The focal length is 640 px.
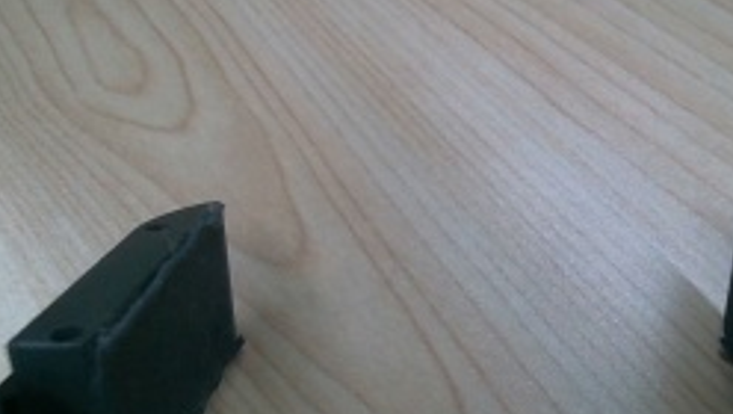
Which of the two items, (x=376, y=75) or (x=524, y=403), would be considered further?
(x=376, y=75)

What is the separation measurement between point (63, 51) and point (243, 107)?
1.66 inches

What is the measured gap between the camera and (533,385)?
0.318 feet

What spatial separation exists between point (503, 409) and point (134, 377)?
5.4 cm

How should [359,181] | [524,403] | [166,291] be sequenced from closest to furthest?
[166,291], [524,403], [359,181]

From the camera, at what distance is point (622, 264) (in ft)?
0.343

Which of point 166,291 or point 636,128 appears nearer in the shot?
point 166,291

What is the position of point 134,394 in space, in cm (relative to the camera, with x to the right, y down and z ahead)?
(-2.3, 1.9, 6.6)

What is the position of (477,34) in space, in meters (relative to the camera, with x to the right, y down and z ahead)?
(0.023, -0.036, 0.130)

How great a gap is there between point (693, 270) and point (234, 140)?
8.5 centimetres

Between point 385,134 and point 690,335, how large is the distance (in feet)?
0.206

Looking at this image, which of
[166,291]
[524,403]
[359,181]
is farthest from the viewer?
[359,181]

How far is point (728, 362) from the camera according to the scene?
96 millimetres

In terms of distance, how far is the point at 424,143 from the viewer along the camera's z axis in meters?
0.119

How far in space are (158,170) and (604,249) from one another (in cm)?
8.1

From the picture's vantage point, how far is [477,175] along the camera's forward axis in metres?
0.115

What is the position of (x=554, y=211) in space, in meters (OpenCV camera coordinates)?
(0.033, 0.001, 0.110)

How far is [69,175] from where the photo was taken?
122 millimetres

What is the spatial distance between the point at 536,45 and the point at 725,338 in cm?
6.6

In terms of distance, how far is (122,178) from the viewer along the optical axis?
0.396 ft

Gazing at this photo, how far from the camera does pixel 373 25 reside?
134mm

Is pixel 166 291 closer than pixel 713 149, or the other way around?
pixel 166 291

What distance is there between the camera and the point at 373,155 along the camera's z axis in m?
0.119
